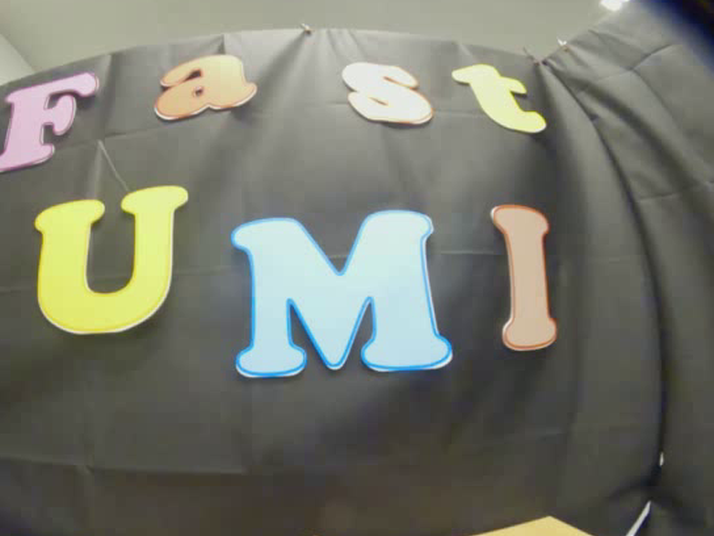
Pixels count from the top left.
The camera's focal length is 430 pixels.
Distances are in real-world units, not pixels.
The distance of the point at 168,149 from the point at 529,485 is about 1196 millimetres.
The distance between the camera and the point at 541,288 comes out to 903 millimetres.
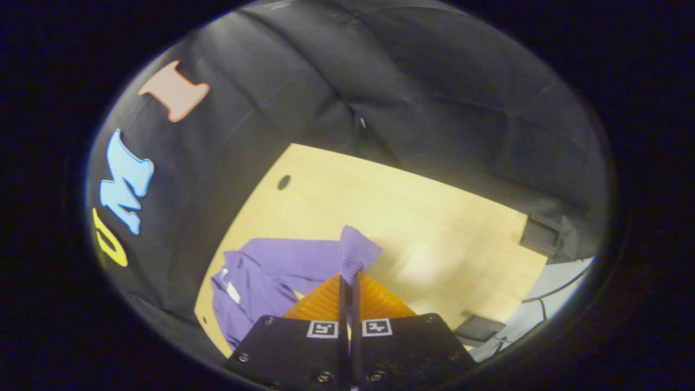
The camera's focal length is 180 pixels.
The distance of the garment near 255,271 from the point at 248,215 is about 222 millimetres.
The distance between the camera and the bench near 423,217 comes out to 255 millimetres.
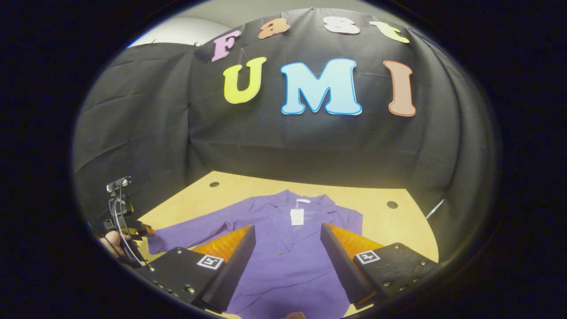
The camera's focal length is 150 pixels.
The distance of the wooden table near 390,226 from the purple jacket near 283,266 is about 366 millimetres.
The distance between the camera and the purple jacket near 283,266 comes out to 242 millimetres.
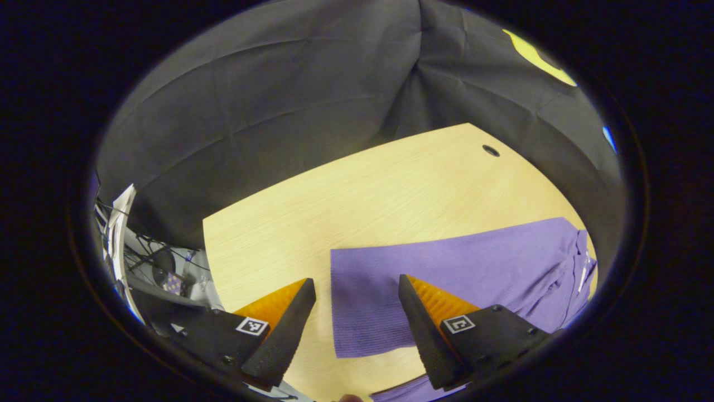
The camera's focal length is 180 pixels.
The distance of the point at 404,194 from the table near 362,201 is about 66 millimetres.
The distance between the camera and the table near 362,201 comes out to 250 millimetres.
